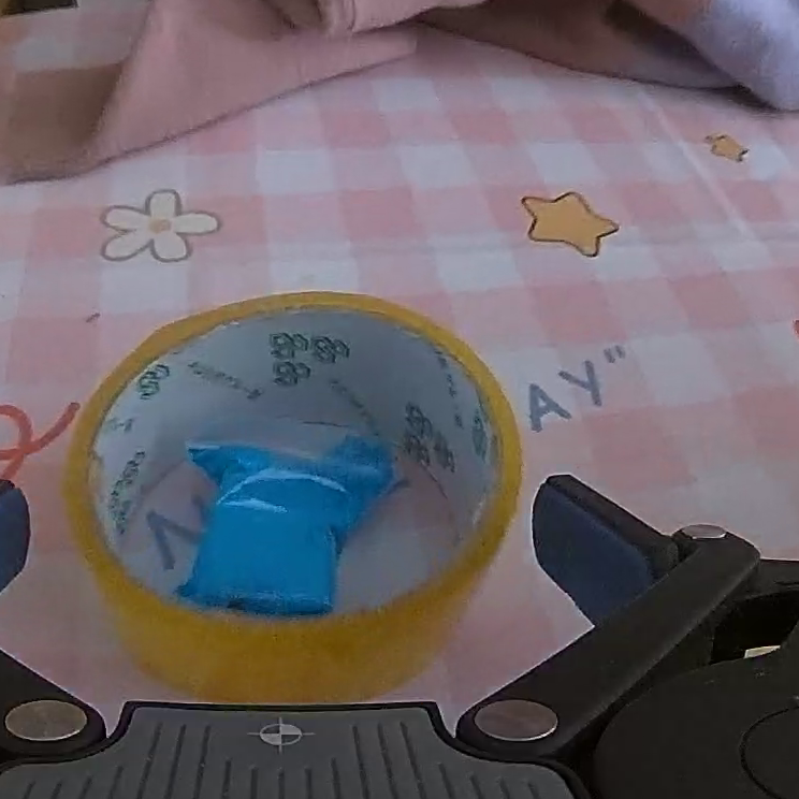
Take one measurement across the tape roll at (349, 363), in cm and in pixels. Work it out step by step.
Actual size ≈ 8.4 cm
Edge pixels: (67, 501), (518, 494)
Apparent size = √((518 − 67)² + (501 − 494)²) = 451 px
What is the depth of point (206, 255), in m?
0.254
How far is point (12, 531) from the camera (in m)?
0.127
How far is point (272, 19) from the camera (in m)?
0.307
